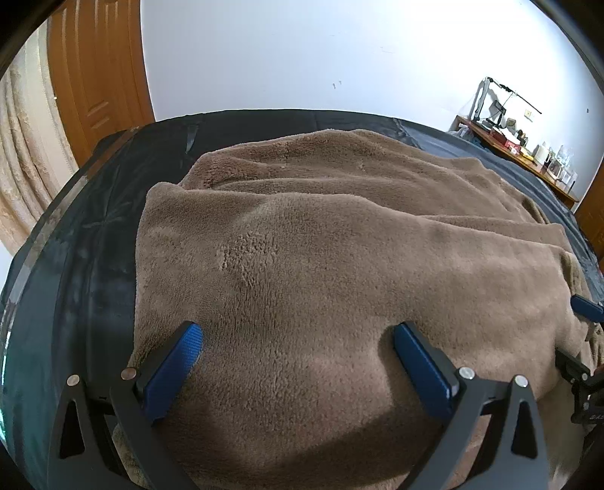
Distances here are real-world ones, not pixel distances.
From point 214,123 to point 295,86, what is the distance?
1.18 meters

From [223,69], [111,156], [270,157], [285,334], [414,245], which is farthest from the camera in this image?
[223,69]

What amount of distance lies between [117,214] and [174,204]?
10.1 centimetres

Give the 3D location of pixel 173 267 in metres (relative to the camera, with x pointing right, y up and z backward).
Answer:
(-0.070, -0.006, -0.116)

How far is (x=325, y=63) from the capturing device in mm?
983

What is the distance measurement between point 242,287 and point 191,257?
1.45 inches

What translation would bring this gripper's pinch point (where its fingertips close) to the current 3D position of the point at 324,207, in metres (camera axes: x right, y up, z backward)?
(0.016, 0.064, -0.001)

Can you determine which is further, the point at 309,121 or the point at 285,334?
the point at 309,121

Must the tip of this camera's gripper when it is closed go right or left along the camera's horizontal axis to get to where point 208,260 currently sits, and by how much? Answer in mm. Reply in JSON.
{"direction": "left", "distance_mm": 48}

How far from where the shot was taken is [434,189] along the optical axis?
7.28 inches

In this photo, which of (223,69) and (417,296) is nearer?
(417,296)

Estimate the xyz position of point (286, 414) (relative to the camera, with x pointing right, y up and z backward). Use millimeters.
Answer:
(-4, -68, -82)

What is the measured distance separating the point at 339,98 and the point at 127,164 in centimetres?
138.1

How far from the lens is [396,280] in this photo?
114 mm

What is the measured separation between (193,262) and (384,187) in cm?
15.6

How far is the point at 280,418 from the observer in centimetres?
8.1

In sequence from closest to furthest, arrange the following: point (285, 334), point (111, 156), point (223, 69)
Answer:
point (285, 334)
point (111, 156)
point (223, 69)

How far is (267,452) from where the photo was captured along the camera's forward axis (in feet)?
0.23

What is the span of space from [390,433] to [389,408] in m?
0.01

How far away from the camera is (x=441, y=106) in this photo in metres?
1.11

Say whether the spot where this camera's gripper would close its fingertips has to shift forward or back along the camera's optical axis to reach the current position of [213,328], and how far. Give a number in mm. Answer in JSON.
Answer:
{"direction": "back", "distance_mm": 29}

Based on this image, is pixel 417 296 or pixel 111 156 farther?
pixel 111 156

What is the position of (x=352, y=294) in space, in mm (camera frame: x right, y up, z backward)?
(27, -18, -110)

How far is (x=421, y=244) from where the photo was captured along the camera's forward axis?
0.421 ft

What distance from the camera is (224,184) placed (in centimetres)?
16.7

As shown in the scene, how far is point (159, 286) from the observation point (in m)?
0.11

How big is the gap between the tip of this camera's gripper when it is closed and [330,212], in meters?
0.06
